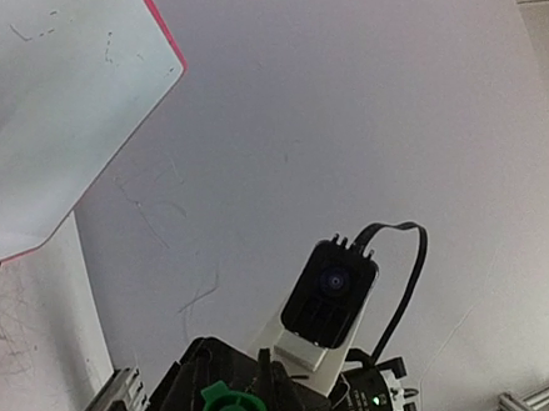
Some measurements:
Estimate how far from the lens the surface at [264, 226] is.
That's 745 mm.
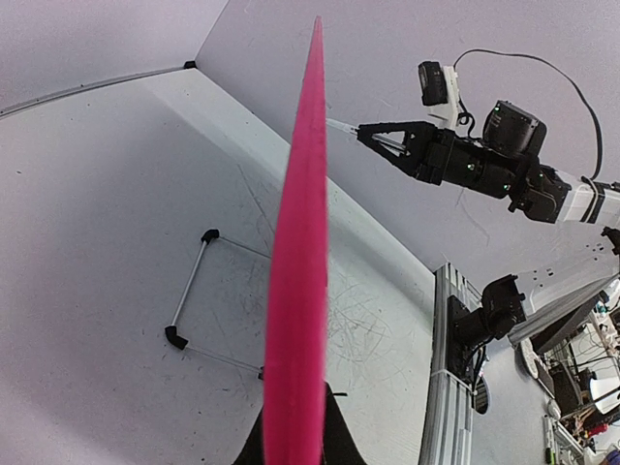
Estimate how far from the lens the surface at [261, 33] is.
That's 614 mm.
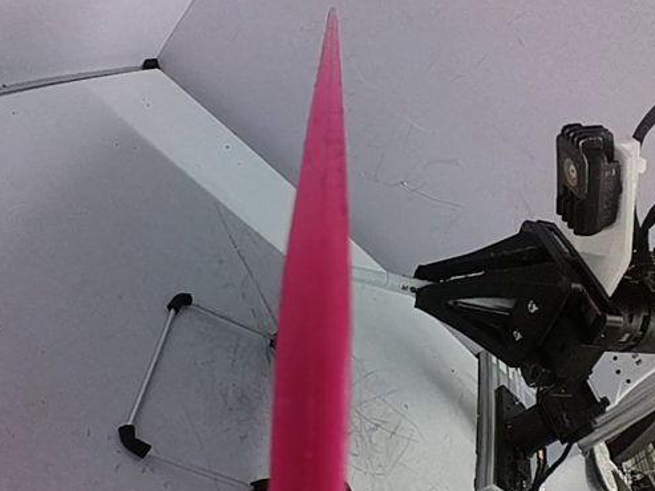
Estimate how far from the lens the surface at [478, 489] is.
That's 471 mm.
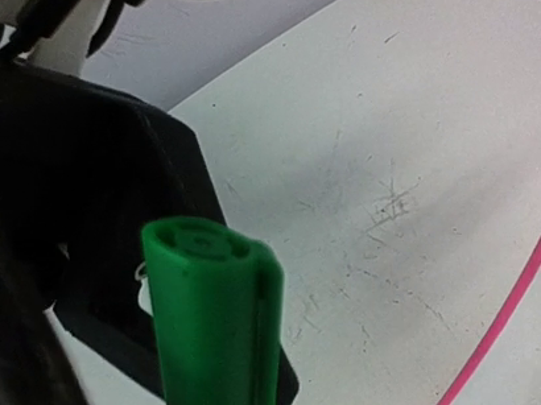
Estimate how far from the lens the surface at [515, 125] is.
That's 371 mm.
